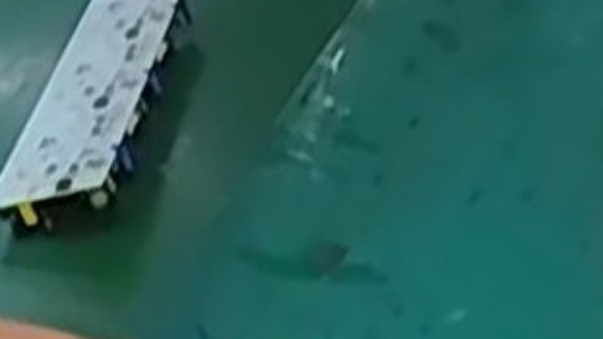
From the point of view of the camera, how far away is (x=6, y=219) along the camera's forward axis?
72.7 centimetres

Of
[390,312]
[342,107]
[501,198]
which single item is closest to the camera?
[390,312]

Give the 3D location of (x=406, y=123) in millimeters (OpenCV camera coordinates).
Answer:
(54, -24, 773)

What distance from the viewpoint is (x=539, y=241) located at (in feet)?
2.28

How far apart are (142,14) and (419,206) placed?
252mm

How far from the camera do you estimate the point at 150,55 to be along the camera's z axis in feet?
2.73

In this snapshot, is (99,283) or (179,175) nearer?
(99,283)

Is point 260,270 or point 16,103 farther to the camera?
point 16,103

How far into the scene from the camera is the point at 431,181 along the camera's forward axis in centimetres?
72.7

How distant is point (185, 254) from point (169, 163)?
0.14 metres

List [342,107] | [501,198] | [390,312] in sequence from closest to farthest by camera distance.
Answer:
1. [390,312]
2. [501,198]
3. [342,107]

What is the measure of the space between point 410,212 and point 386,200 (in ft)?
0.05

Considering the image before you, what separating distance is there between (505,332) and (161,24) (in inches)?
12.93

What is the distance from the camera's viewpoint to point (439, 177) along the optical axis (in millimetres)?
731

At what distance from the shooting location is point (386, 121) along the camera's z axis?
0.78m

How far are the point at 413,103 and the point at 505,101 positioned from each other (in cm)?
6.6

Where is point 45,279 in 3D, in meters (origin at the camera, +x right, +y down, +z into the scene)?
(-0.118, 0.051, 0.696)

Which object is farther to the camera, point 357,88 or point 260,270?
point 357,88

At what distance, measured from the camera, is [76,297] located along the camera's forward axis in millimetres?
678

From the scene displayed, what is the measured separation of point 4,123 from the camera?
0.81 meters

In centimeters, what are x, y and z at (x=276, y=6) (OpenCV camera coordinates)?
(-1.8, -11.4, 105.7)

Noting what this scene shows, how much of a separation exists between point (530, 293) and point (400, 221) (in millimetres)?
77

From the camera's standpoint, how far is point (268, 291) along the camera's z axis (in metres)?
0.66
